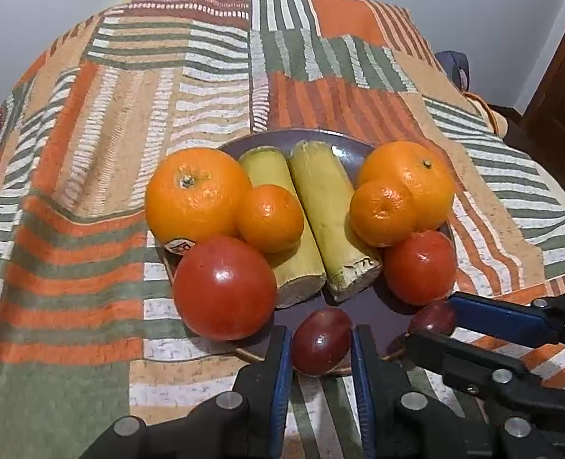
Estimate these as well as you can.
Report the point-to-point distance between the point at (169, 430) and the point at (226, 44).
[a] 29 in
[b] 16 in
b
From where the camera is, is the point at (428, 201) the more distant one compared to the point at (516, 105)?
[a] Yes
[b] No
b
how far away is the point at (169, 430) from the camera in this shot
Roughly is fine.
3 in
